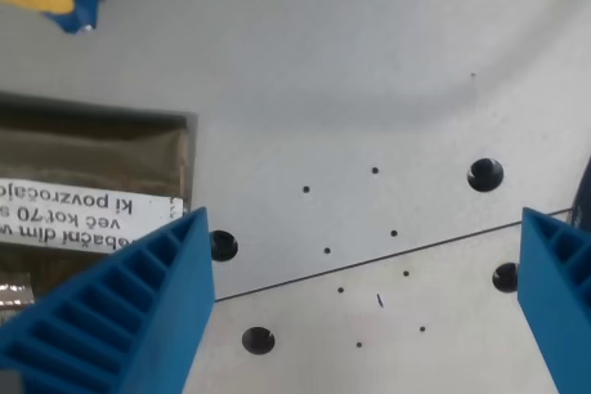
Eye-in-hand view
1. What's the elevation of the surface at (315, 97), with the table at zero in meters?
Its height is 0.000 m.
